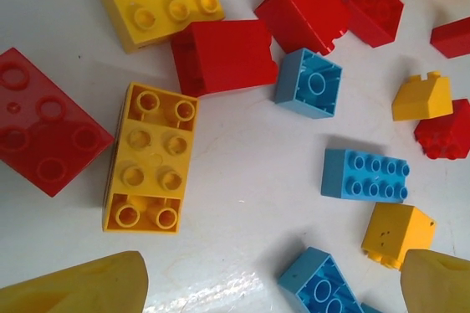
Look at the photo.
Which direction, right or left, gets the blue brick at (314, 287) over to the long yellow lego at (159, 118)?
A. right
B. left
B

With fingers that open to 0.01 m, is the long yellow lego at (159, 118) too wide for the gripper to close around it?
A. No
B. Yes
B

